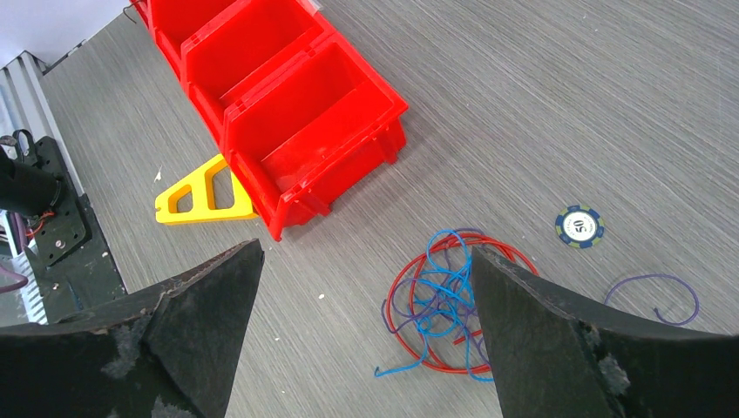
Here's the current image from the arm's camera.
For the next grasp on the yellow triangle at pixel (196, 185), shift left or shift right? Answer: Left
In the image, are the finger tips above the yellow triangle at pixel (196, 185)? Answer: Nope
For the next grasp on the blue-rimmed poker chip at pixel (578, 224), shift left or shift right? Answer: Right
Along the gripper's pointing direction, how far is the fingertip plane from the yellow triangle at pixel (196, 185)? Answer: Around 0.223 meters
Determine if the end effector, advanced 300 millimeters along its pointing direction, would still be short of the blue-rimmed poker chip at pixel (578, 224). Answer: Nope
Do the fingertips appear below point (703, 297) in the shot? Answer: Nope
